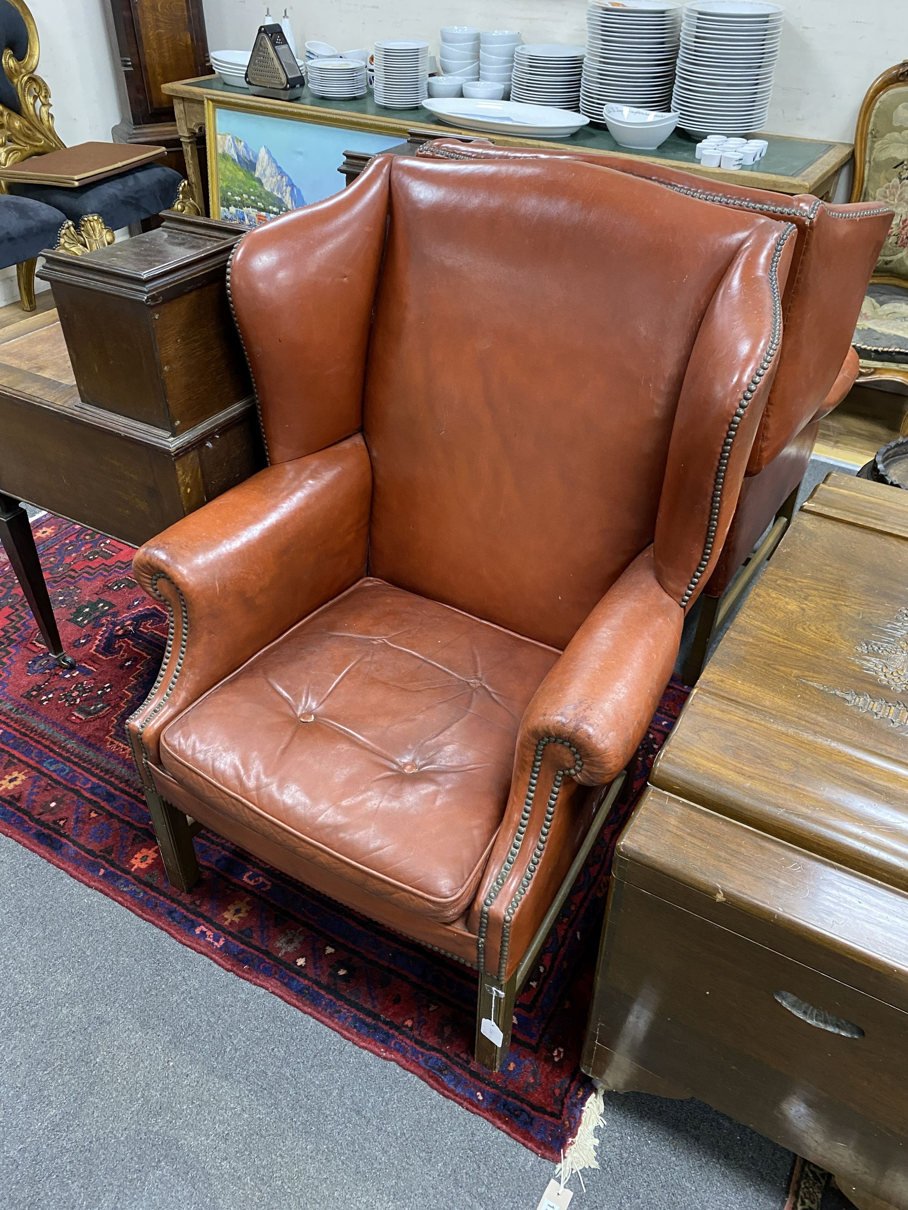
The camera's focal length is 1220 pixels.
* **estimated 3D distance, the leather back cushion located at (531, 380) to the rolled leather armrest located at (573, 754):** 1.8 ft.
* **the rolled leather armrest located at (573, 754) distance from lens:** 4.5 ft.
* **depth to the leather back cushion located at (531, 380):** 5.5 ft.
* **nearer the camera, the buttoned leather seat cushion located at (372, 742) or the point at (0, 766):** The buttoned leather seat cushion located at (372, 742).
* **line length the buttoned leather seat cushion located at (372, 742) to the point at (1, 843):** 2.4 ft.
